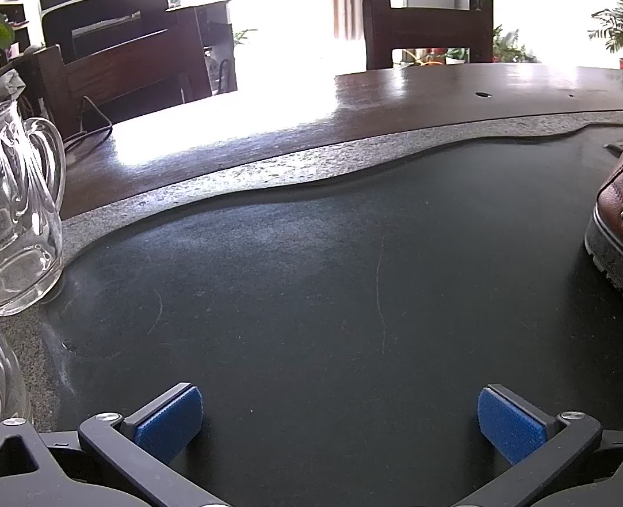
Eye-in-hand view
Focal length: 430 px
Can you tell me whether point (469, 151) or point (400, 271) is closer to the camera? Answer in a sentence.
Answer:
For point (469, 151) versus point (400, 271), closer to the camera is point (400, 271).
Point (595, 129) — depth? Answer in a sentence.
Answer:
Point (595, 129) is at a depth of 397 millimetres.
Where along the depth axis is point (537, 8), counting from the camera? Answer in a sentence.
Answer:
The scene depth at point (537, 8) is 2471 millimetres.
